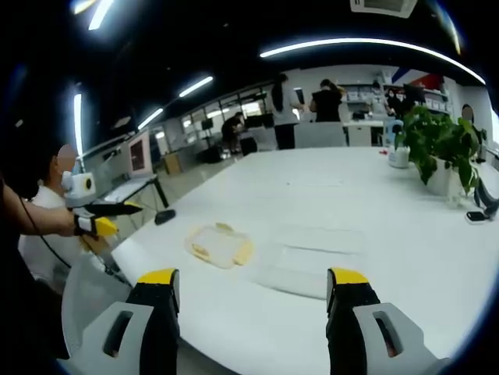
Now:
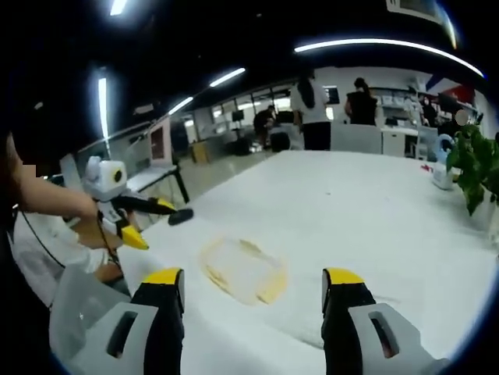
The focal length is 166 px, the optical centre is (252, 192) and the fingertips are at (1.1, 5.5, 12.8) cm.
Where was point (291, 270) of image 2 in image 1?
[259, 240]
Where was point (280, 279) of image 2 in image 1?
[250, 247]
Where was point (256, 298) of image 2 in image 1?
[233, 262]
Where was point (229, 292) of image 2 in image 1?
[210, 262]
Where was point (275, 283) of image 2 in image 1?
[247, 251]
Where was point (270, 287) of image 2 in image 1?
[242, 254]
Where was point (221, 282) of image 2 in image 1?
[204, 255]
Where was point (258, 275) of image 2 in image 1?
[233, 247]
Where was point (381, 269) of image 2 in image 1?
[339, 233]
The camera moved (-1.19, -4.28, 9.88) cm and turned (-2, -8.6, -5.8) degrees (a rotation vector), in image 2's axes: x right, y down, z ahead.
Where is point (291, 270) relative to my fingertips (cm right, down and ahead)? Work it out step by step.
Same point in image 1: (259, 240)
Lens distortion: too large to triangulate
Estimated depth: about 28.2 cm
Right of the camera: about 7.4 cm
Down from the camera: about 14.8 cm
Offset = (right, down, depth) - fingertips = (7.4, 14.8, 28.2) - (1.1, 5.5, 12.8) = (6.3, 9.3, 15.4) cm
Between the fingers? no
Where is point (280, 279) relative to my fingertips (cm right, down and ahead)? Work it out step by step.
Same point in image 1: (250, 247)
Lens distortion: too large to triangulate
Estimated depth: about 26.9 cm
Right of the camera: about 5.1 cm
Down from the camera: about 15.8 cm
Offset = (right, down, depth) - fingertips = (5.1, 15.8, 26.9) - (1.1, 5.5, 12.8) = (4.0, 10.3, 14.1) cm
Between the fingers? no
